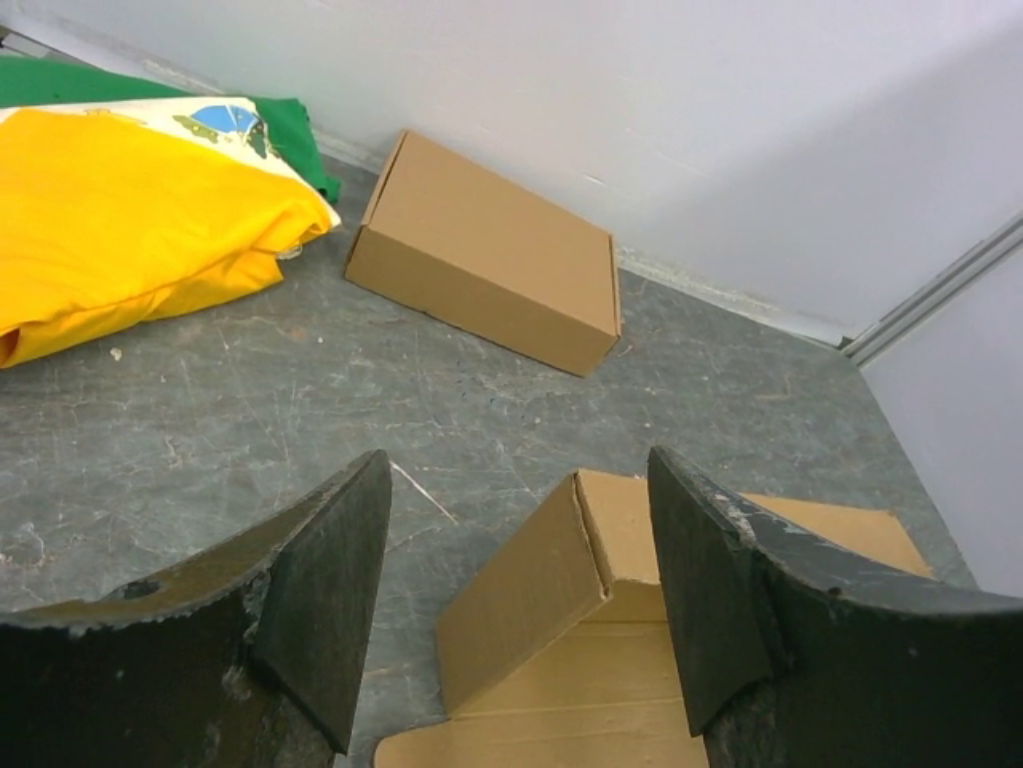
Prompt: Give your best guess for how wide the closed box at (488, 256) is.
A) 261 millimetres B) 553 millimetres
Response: A) 261 millimetres

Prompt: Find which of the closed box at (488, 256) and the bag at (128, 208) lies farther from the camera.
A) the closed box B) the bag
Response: A) the closed box

